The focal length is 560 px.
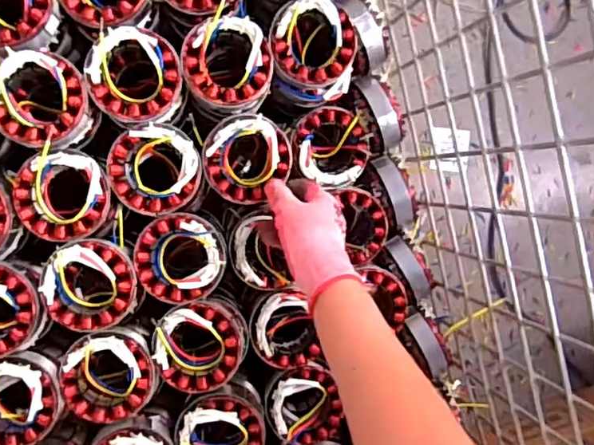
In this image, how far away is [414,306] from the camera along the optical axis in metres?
0.647

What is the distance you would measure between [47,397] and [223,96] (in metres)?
0.328

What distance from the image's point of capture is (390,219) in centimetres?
62.9

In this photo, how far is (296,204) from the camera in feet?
1.636

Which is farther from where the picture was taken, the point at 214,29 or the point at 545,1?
the point at 545,1

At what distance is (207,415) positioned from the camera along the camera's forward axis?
0.539 meters

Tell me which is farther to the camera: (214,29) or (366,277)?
(366,277)

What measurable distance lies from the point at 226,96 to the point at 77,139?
15.4 centimetres

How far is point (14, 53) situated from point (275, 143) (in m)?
0.247

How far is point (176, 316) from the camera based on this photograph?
1.758ft

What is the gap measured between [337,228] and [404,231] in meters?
0.180

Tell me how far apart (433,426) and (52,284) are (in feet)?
1.190

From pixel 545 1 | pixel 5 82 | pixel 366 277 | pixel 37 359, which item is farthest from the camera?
pixel 545 1

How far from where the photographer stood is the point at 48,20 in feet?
1.669

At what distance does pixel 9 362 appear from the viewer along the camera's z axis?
510 mm

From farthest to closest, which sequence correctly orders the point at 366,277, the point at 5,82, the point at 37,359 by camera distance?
the point at 366,277
the point at 37,359
the point at 5,82

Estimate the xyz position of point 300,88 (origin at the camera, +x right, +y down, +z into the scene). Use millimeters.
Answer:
(4, -141, 594)

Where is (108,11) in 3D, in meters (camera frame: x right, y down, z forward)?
(-0.175, -0.196, 0.515)

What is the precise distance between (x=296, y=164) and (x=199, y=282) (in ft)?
0.538

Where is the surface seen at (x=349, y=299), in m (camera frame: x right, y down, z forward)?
(0.040, 0.058, 0.429)

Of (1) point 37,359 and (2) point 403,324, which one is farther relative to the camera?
(2) point 403,324

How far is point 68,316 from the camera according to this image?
0.528 meters

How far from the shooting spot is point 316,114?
60.7cm
